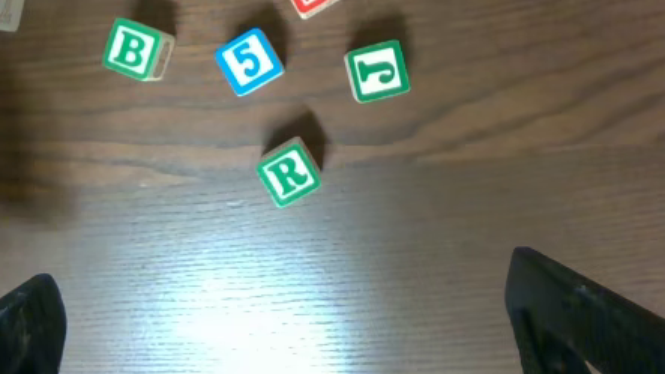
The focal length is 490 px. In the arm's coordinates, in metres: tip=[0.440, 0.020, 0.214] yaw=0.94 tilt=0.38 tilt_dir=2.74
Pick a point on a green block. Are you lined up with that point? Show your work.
Green block: pixel (288, 170)
Where the gripper would land: (299, 166)
Offset right in the picture ~ -0.007 m
Offset up in the picture ~ -0.003 m
Picture right, in the arm's axes = (cos(yaw), sin(yaw)) = (cos(0.94), sin(0.94)) = (0.590, 0.808)
Picture up, in the arm's axes = (-sin(yaw), cos(yaw)) = (-0.808, 0.590)
Move = offset right * picture right + offset up * picture up = -0.007 * (0.590, 0.808) + (-0.003) * (-0.808, 0.590) = (-0.002, -0.007) m
New position = tip + move = (0.440, 0.020) + (-0.002, -0.007) = (0.438, 0.013) m
Length of the move = sqrt((-0.002)**2 + (-0.007)**2) = 0.007 m
Lined up (within 0.02 m)? 0.007 < 0.02, so yes
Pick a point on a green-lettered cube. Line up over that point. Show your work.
Green-lettered cube: pixel (138, 53)
Where the gripper would land: (299, 166)
Offset right in the picture ~ -0.095 m
Offset up in the picture ~ 0.066 m
Picture right, in the arm's axes = (cos(yaw), sin(yaw)) = (cos(0.94), sin(0.94)) = (0.590, 0.808)
Picture up, in the arm's axes = (-sin(yaw), cos(yaw)) = (-0.808, 0.590)
Move = offset right * picture right + offset up * picture up = -0.095 * (0.590, 0.808) + 0.066 * (-0.808, 0.590) = (-0.109, -0.038) m
New position = tip + move = (0.440, 0.020) + (-0.109, -0.038) = (0.331, -0.018) m
Length of the move = sqrt((-0.109)**2 + (-0.038)**2) = 0.115 m
Lined up already (within 0.02 m)? 0.115 >= 0.02, so no
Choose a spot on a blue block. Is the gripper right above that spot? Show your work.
Blue block: pixel (248, 59)
Where the gripper would land: (299, 166)
Offset right in the picture ~ -0.030 m
Offset up in the picture ~ 0.062 m
Picture right, in the arm's axes = (cos(yaw), sin(yaw)) = (cos(0.94), sin(0.94)) = (0.590, 0.808)
Picture up, in the arm's axes = (-sin(yaw), cos(yaw)) = (-0.808, 0.590)
Move = offset right * picture right + offset up * picture up = -0.030 * (0.590, 0.808) + 0.062 * (-0.808, 0.590) = (-0.068, 0.012) m
New position = tip + move = (0.440, 0.020) + (-0.068, 0.012) = (0.372, 0.032) m
Length of the move = sqrt((-0.068)**2 + 0.012**2) = 0.069 m
Lined up (within 0.02 m)? 0.069 >= 0.02, so no
